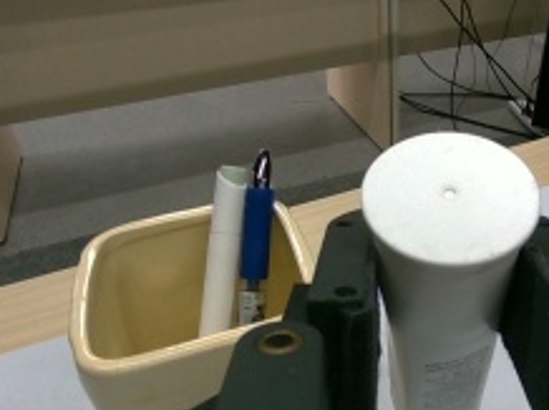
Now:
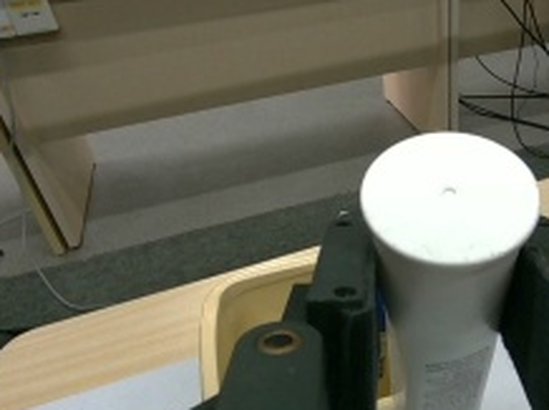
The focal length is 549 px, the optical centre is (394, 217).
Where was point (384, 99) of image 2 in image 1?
[327, 95]
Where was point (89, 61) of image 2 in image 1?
[13, 48]
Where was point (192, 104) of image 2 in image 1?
[126, 95]
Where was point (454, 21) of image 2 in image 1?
[394, 18]
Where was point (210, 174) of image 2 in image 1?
[146, 169]
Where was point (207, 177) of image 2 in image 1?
[144, 171]
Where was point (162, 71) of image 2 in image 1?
[93, 60]
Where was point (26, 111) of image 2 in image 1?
out of view
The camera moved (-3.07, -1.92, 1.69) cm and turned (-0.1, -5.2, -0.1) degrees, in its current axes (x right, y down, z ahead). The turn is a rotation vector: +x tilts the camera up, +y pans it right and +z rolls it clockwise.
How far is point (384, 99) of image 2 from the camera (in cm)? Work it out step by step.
Same point in image 1: (327, 95)
Lens distortion: small
Without the rotation = (327, 95) rotated by (0.1, 5.2, 0.1) degrees = (377, 95)
Disparity in x = 377 - 384 = -7 px, too small to triangulate
Depth by eye ≈ 236.0 cm
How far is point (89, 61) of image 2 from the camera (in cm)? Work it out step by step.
Same point in image 1: (13, 48)
Lens distortion: small
Without the rotation = (13, 48) rotated by (0.1, 5.2, 0.1) degrees = (83, 56)
Disparity in x = 83 - 89 = -6 px, too small to triangulate
Depth by eye ≈ 139.2 cm
